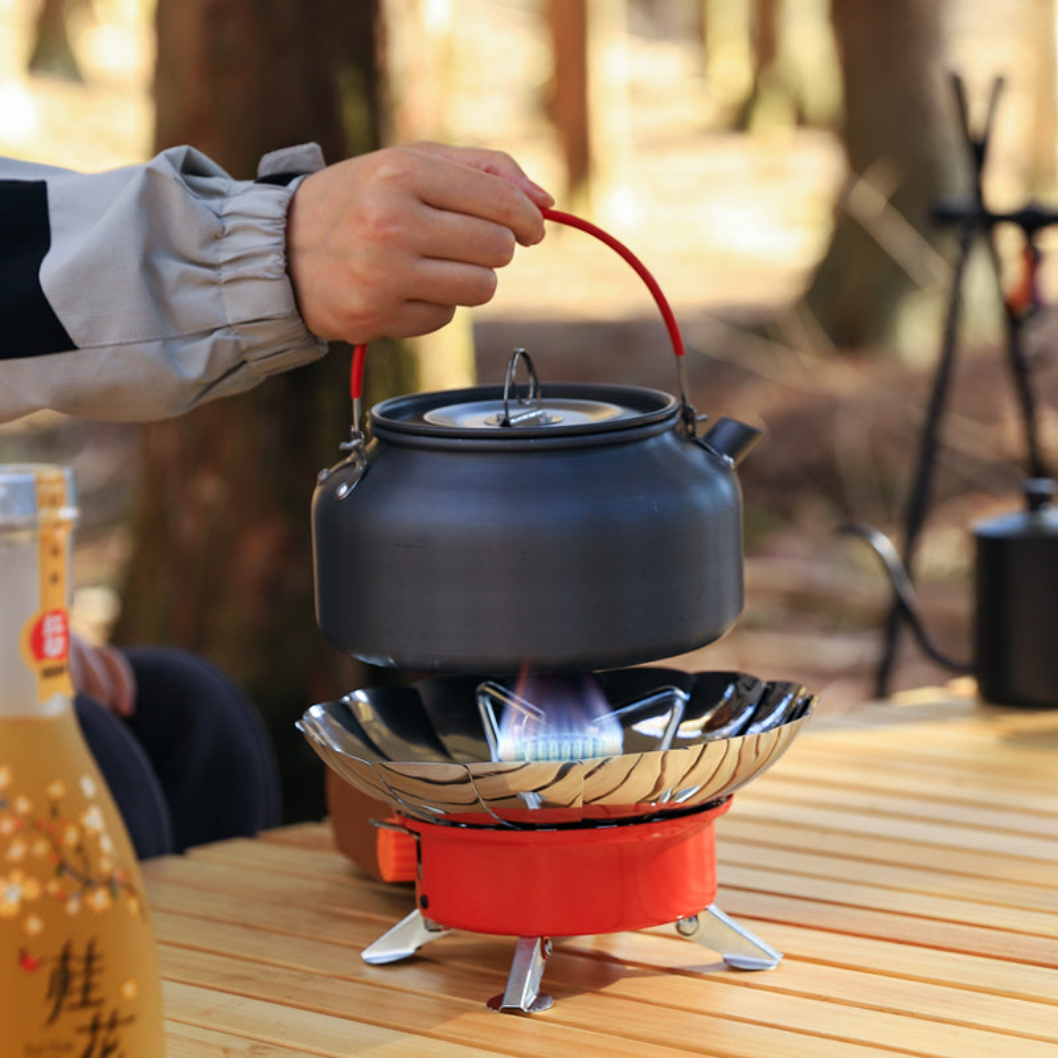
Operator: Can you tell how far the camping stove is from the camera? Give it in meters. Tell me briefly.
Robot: It's roughly 0.864 meters from the lens.
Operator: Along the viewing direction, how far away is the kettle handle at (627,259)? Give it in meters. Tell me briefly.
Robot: Close to 0.886 meters.
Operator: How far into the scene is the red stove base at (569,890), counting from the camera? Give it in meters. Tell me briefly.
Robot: 0.882 meters, roughly.
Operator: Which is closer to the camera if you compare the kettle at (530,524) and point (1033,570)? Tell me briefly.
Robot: The kettle at (530,524) is in front.
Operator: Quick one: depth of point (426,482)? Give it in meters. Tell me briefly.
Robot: The depth is 0.861 meters.
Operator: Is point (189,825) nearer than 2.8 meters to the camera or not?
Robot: Yep
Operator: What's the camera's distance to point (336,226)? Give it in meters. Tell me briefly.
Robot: Somewhere near 0.909 meters.
